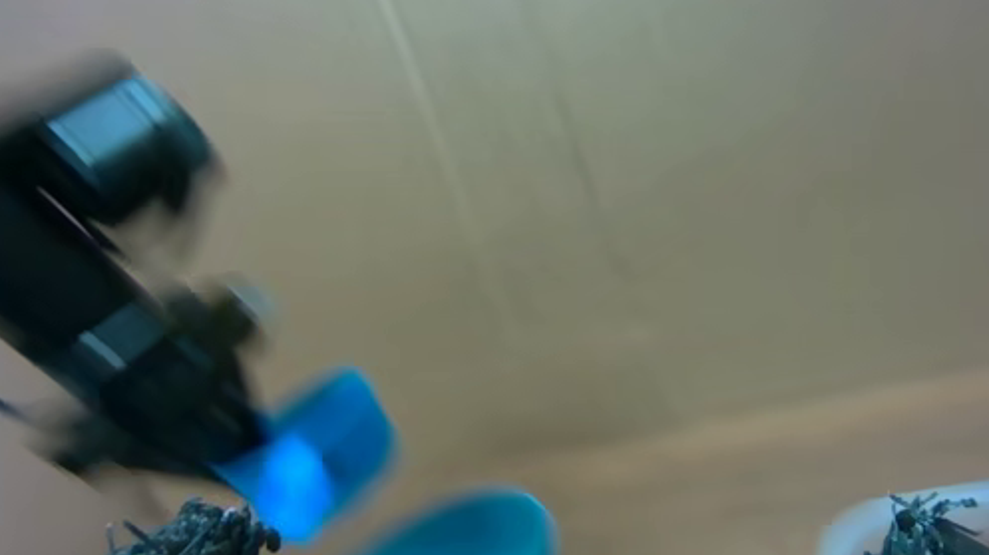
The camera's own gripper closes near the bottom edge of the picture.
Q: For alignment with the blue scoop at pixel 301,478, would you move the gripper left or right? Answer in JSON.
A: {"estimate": "left"}
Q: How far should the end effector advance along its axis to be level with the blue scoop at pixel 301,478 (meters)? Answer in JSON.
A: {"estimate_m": 0.190}
